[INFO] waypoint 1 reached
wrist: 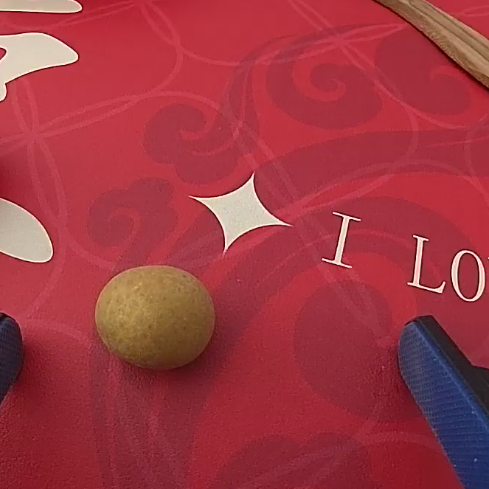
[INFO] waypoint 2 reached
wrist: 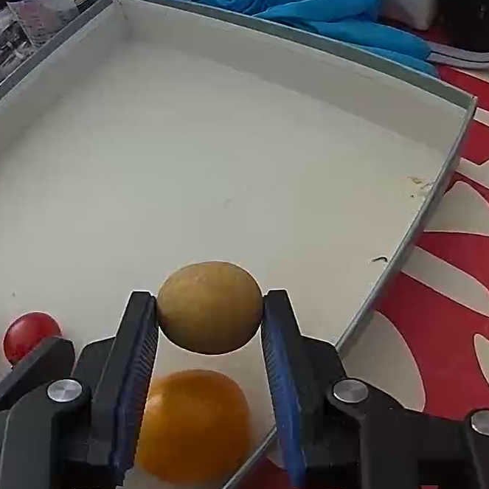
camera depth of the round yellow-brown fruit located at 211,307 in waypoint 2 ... 10.7 centimetres
